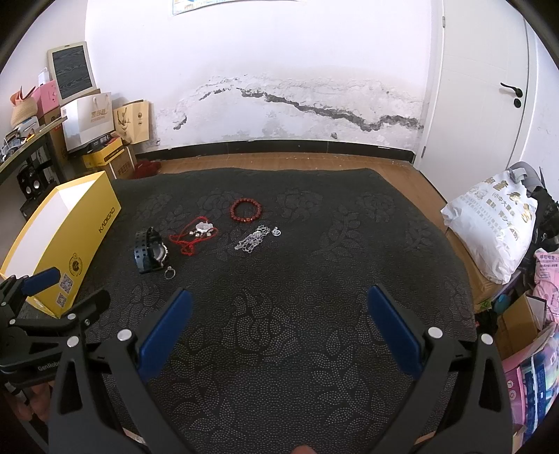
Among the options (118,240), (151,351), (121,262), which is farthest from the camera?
(118,240)

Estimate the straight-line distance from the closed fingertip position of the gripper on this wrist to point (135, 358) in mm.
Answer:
94

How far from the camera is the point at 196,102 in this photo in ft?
4.34

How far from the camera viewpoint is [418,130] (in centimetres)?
142.1

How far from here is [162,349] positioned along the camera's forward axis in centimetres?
7.1

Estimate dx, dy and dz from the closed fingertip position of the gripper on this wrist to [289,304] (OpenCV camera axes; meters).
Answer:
(0.009, 0.060, 0.131)

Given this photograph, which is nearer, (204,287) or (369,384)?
(369,384)

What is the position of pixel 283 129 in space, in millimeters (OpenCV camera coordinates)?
(20, -752, 1508)

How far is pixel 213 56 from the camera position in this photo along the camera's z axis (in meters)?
1.08

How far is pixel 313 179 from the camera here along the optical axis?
1.571ft

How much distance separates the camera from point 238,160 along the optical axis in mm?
1541

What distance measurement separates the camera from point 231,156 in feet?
5.26

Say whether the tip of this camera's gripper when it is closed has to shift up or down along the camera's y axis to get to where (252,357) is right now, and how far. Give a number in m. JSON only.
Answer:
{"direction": "down", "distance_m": 0.110}

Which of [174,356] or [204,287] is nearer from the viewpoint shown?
[174,356]

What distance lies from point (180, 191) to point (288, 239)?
284 millimetres

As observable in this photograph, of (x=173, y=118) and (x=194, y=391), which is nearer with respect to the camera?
(x=194, y=391)

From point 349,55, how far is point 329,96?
38.0cm

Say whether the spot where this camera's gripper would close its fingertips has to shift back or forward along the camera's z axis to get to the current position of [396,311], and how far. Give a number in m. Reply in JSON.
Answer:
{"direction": "back", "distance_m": 0.047}

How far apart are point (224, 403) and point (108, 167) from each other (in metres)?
1.58

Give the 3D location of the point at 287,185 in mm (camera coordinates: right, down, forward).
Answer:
(15, -93, 459)

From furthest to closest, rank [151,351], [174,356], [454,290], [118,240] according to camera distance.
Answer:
[118,240] → [454,290] → [174,356] → [151,351]

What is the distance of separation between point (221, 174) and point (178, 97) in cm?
132.4

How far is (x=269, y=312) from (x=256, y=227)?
0.16m

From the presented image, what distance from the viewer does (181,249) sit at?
324mm

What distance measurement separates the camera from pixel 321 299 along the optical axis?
26.5 cm

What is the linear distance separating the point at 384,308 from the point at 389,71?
1766 mm

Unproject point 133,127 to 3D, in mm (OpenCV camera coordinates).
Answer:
(-1132, -778, 1217)
